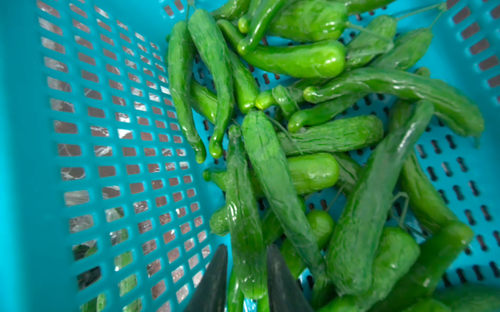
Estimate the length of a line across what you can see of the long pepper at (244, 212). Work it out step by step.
Physical size: about 1.9 cm
Edge pixels: (227, 214), (258, 211)
Apparent size = sqrt((258 - 227)^2 + (214 - 211)^2) = 31 px
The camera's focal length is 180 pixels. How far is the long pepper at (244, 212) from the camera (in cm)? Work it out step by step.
Distance = focal length * physical size / apparent size = 180 * 1.9 / 31 = 11.0 cm
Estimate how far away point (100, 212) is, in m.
0.093
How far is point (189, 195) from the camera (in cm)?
15.1
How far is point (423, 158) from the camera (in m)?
0.125
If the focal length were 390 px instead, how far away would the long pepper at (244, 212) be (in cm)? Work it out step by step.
Distance = focal length * physical size / apparent size = 390 * 1.9 / 31 = 23.9 cm
